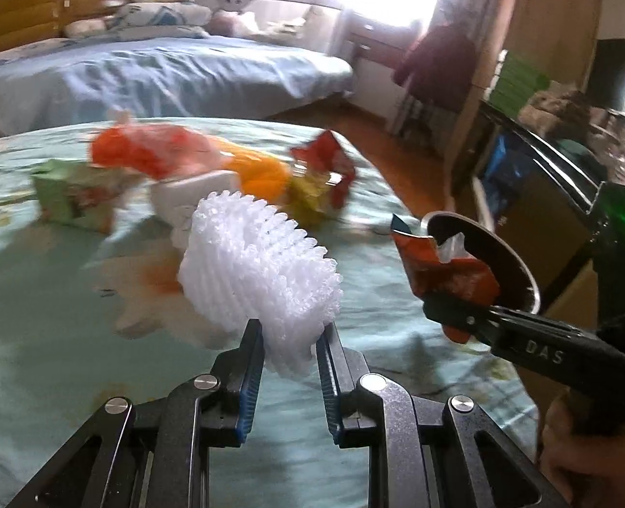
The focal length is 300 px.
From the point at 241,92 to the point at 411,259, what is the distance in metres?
0.762

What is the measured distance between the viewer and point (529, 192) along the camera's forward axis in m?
0.574

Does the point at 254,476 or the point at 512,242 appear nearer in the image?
the point at 254,476

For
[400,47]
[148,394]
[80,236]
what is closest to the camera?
[148,394]

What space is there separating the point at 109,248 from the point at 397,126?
2.555 metres

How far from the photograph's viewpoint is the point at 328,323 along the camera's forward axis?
11.3cm

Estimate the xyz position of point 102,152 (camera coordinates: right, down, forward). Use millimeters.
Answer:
(-163, -80, 182)

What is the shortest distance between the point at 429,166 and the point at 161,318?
2.228m

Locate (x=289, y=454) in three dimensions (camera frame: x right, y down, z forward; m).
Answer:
(-0.009, 0.100, 0.125)

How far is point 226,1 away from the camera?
63.52 inches

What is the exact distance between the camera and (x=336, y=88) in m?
1.495

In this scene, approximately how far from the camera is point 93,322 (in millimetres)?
142

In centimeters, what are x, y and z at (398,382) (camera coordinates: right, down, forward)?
(5.6, 8.1, 17.1)

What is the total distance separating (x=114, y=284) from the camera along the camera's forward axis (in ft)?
0.545

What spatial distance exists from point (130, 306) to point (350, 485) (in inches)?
6.47

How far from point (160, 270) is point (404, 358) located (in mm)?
176

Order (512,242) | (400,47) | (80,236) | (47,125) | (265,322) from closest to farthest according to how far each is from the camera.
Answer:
(265,322), (80,236), (47,125), (512,242), (400,47)

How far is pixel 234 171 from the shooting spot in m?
0.221

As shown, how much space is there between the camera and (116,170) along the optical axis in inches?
7.23

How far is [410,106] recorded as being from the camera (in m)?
2.181

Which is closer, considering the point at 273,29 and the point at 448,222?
the point at 448,222

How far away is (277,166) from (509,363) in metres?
0.262

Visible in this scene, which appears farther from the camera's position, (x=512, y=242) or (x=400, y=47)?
(x=400, y=47)
